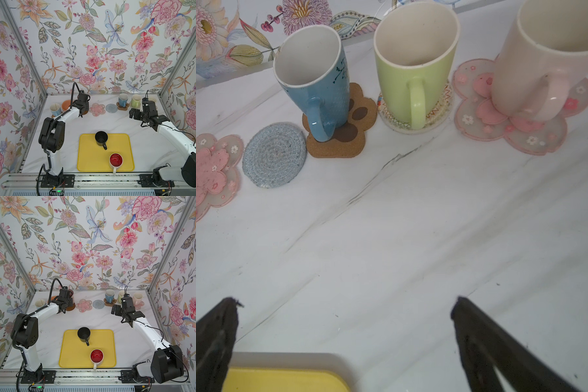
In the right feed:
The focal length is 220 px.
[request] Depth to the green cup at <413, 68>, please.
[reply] ~20.9cm.
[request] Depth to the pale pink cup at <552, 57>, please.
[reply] ~21.4cm.
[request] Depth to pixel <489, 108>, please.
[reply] ~31.6cm.
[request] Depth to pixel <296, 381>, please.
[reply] ~23.2cm.
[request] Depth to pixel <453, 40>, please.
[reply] ~22.6cm.
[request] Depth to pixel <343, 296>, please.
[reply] ~26.0cm.
